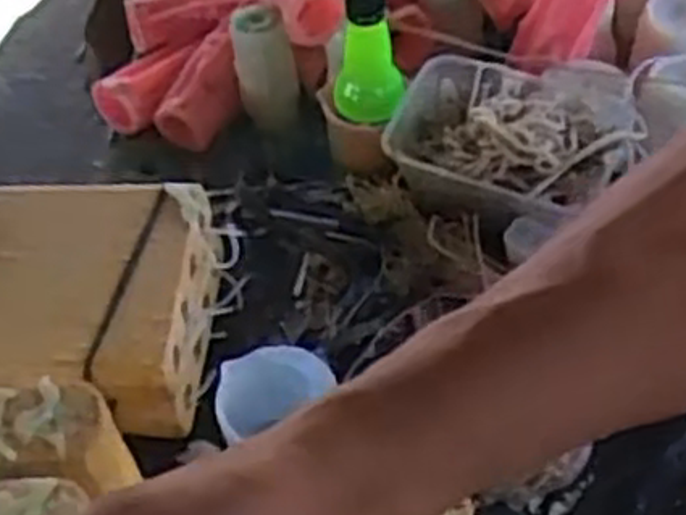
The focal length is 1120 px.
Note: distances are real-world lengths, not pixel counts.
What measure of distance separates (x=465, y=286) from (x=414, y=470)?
0.446 metres

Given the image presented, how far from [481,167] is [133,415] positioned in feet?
1.000

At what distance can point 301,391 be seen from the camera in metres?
0.730

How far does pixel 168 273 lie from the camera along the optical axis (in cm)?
78.4

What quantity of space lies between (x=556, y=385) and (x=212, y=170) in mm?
695

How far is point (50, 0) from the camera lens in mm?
2739

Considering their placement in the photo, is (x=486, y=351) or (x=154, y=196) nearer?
(x=486, y=351)

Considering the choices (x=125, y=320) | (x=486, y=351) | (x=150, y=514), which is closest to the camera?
(x=150, y=514)

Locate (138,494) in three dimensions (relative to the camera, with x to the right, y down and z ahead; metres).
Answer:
(-0.066, 0.078, 0.369)

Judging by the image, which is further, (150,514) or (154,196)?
(154,196)

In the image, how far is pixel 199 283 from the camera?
2.634ft

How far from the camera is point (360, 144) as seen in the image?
90.3 centimetres

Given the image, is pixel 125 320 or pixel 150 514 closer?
pixel 150 514

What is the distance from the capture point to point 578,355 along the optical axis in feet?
1.326

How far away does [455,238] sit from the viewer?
84.3cm

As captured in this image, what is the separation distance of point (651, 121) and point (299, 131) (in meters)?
0.320

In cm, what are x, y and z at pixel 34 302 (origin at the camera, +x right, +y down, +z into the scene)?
(-21.0, 3.1, 78.2)

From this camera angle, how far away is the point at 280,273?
872 millimetres

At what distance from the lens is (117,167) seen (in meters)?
1.039

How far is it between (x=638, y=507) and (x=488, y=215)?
9.42 inches

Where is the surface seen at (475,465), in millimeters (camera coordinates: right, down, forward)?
(50, 77, 414)

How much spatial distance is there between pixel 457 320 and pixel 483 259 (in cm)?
42.3

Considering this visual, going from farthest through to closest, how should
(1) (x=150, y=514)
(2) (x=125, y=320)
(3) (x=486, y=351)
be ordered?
1. (2) (x=125, y=320)
2. (3) (x=486, y=351)
3. (1) (x=150, y=514)
